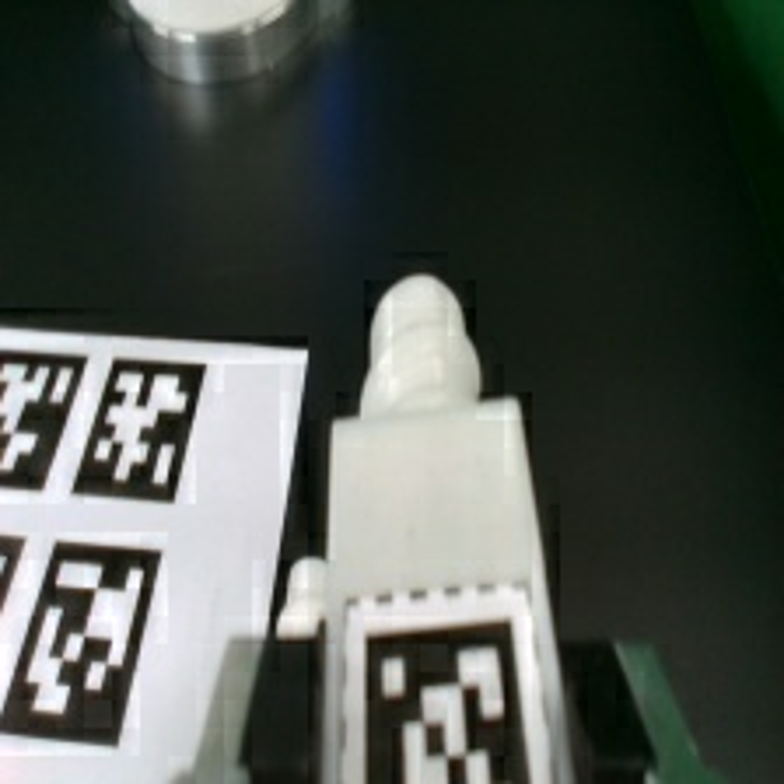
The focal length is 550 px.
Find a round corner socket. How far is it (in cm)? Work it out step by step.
Location: (246, 50)
Endpoints: (138, 42), (299, 42)
Size in the image = 299 - 138 = 161 px
Actual size ~ 11.3 cm
Depth = focal length * actual size / size in the image = 550 * 11.3 / 161 = 38.6 cm
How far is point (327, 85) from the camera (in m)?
0.382
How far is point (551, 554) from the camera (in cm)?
23.5
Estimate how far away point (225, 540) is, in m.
0.239
